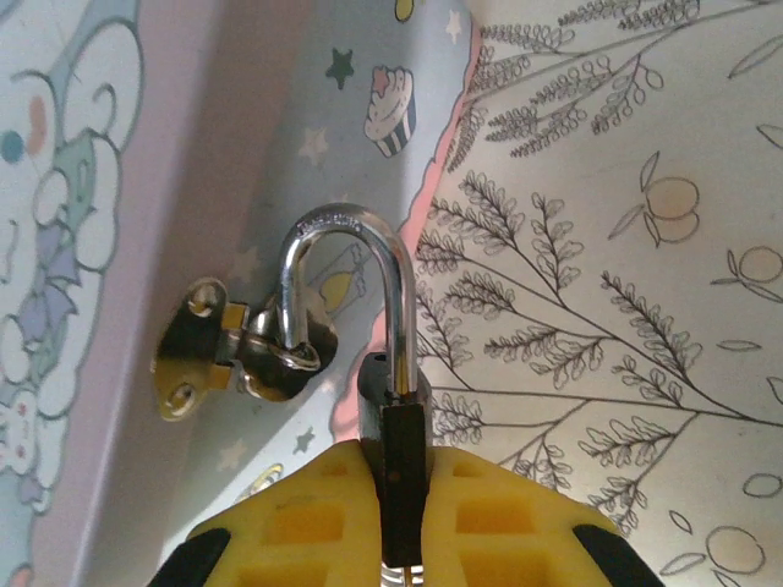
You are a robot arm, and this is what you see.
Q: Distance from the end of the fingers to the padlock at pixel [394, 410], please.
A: I estimate 2.4 cm.
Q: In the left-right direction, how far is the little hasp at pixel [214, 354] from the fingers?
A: Looks like 3.0 cm to the left.
